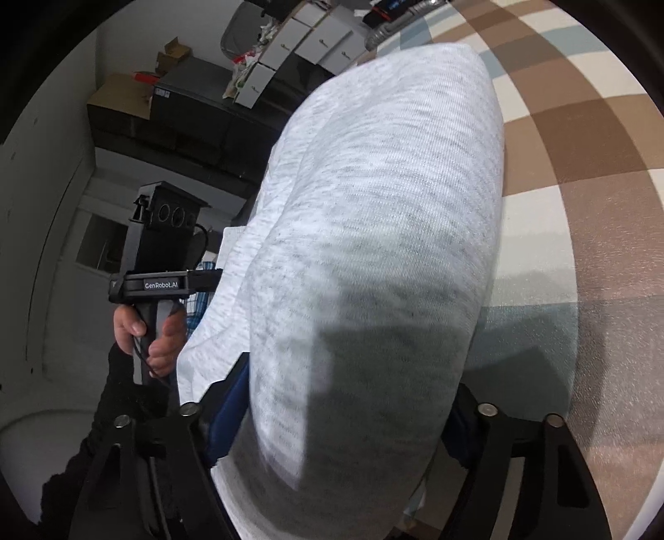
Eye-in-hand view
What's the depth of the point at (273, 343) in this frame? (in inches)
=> 3.5 inches.
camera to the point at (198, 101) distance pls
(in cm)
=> 122.0 centimetres.
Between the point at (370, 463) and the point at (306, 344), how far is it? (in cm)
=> 4.9 centimetres.
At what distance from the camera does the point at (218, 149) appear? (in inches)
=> 70.6 inches.
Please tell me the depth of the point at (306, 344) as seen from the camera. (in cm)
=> 8.3 centimetres.
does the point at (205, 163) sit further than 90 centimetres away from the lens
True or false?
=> True.
